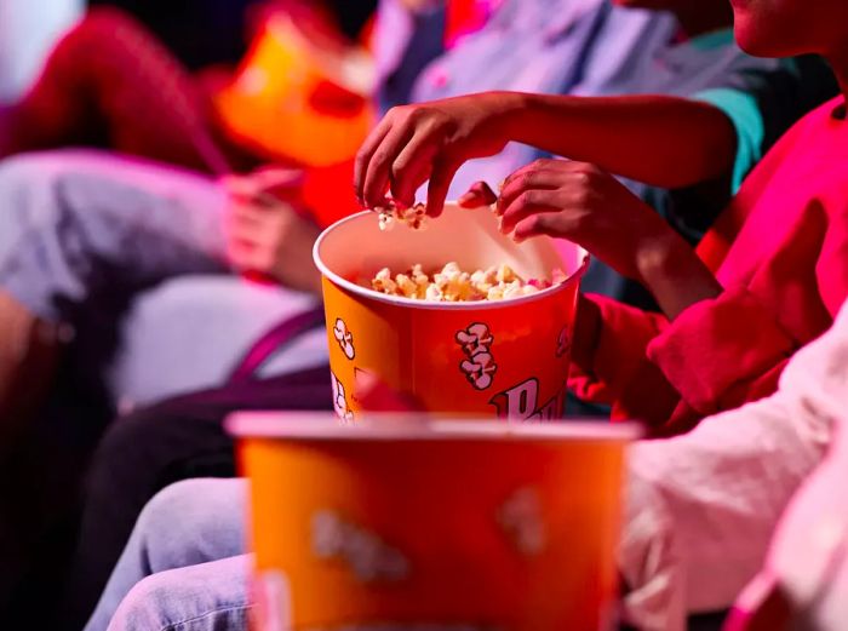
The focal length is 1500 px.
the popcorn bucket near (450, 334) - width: 0.160 metres
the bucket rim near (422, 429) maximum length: 0.202 metres
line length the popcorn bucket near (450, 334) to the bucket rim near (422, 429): 0.209 metres
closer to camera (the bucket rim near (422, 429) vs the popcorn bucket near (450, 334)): the bucket rim
